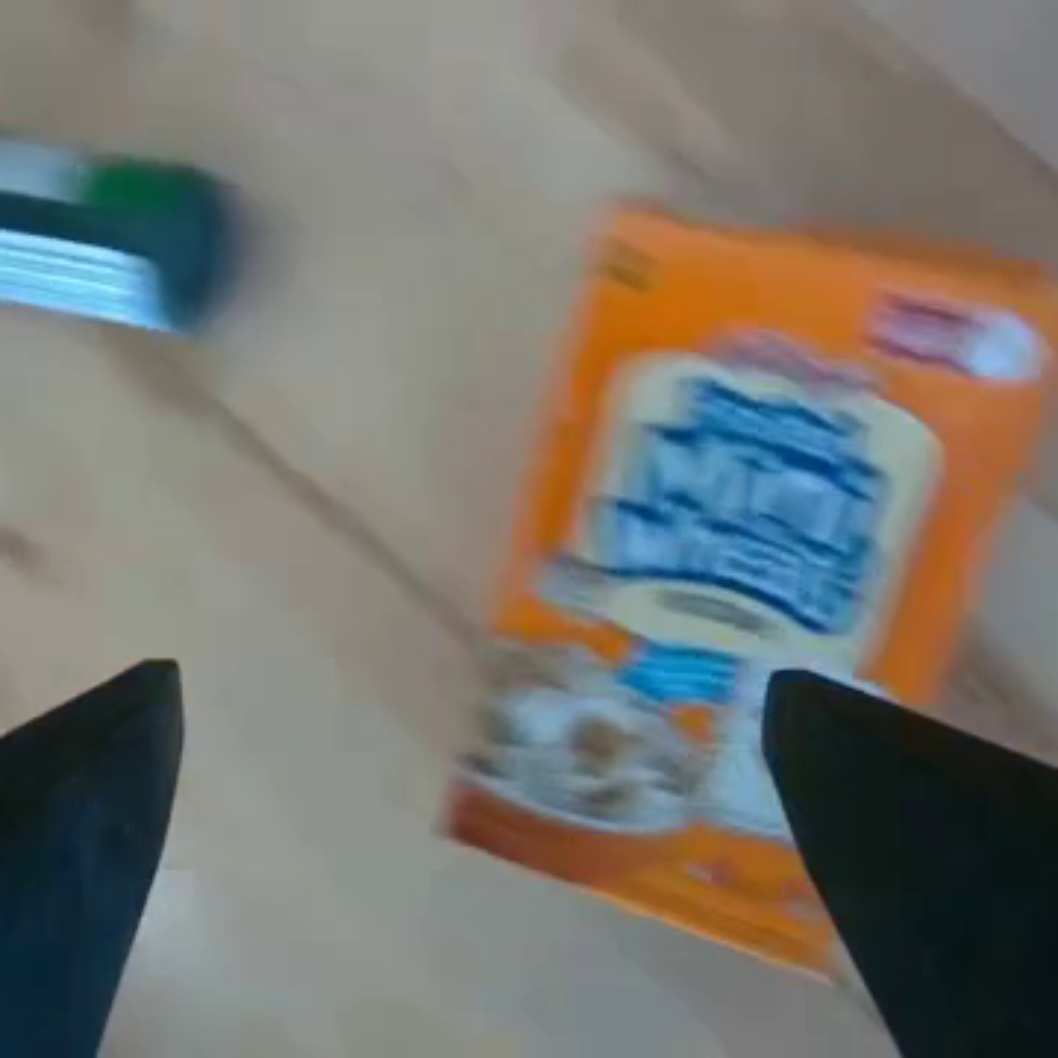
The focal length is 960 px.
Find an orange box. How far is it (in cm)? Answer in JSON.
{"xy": [803, 398], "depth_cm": 15.2}
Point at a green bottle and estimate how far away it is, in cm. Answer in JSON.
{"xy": [39, 224], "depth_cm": 19.6}
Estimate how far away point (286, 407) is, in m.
0.224
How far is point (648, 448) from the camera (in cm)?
16.0
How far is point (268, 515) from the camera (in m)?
0.231
